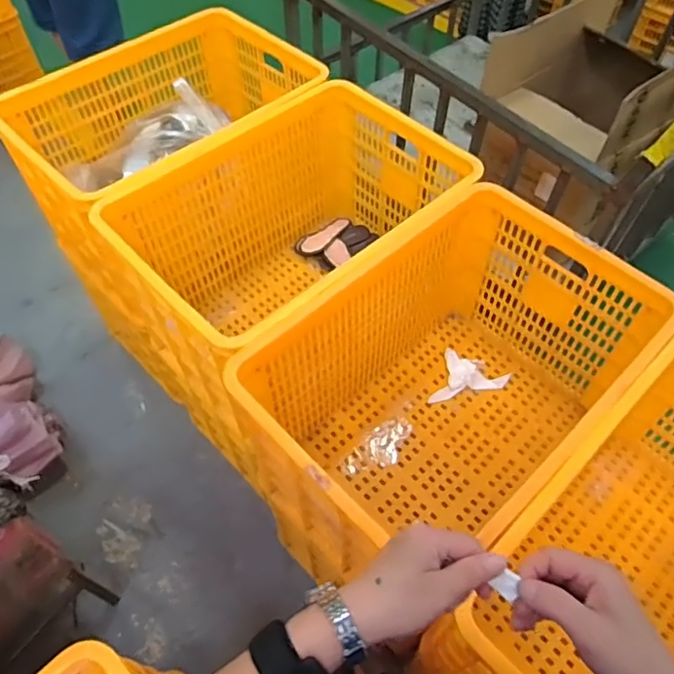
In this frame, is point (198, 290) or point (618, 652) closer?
point (618, 652)

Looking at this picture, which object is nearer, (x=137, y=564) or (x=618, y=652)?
(x=618, y=652)

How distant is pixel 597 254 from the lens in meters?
0.930

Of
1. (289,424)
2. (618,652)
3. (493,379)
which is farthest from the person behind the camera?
(493,379)

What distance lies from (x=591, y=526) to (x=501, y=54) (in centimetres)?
108.6

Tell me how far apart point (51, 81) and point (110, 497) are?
976mm

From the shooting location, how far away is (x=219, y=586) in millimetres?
1403

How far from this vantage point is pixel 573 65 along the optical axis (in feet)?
5.162

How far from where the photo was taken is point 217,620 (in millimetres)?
1360

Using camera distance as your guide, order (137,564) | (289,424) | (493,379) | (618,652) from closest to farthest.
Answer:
(618,652)
(289,424)
(493,379)
(137,564)

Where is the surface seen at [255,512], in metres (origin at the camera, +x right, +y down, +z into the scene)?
(-0.211, 0.459, 1.510)

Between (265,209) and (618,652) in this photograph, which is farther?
(265,209)

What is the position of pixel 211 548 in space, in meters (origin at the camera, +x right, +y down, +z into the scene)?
(-0.310, 0.526, 1.440)

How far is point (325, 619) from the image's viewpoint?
14.26 inches

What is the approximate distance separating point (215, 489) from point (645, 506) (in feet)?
3.284

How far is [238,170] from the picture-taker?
121.7cm

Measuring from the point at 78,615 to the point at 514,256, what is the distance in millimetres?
1241

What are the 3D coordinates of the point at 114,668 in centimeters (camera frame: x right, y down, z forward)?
(-25.3, 37.8, 66.4)

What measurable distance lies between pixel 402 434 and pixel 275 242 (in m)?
0.571

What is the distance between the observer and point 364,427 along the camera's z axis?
115.9cm

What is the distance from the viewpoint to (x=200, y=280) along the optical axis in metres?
1.284

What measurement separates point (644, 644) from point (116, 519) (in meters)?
1.323

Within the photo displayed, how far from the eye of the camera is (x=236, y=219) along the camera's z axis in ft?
4.233
